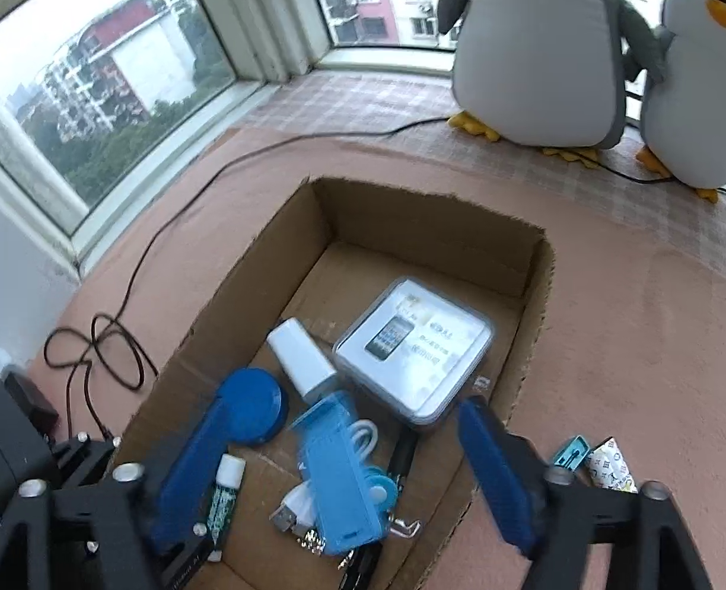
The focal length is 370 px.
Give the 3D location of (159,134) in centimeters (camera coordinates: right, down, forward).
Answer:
(-28.6, -23.1, 42.8)

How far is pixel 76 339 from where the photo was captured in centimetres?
30.5

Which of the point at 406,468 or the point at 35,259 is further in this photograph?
the point at 35,259

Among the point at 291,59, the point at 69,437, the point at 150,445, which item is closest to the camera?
the point at 150,445

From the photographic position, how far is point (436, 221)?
0.22 m

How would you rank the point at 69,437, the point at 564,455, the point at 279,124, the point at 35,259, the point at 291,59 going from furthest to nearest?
the point at 291,59
the point at 279,124
the point at 35,259
the point at 69,437
the point at 564,455

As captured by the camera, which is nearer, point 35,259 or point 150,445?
point 150,445

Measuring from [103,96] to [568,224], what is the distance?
54.3 cm

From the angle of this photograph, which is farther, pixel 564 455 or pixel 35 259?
pixel 35 259

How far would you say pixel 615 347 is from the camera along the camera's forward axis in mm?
198

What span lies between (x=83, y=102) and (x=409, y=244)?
0.44m

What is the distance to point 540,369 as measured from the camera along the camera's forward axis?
0.20 meters

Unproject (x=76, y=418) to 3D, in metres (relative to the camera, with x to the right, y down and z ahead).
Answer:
(-0.268, 0.116, 0.252)

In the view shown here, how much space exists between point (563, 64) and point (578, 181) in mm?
106

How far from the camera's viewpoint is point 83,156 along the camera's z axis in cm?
34.6

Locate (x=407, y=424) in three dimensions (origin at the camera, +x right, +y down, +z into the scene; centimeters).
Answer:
(2.5, 7.1, 19.1)

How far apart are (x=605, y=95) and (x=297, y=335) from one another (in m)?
0.32

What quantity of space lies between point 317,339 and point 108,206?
0.36m

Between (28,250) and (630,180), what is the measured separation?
2.048 feet

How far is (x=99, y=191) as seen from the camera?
384 millimetres

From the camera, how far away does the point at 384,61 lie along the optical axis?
439mm

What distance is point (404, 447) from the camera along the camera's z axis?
0.609 feet

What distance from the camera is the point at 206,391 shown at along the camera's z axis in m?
0.22
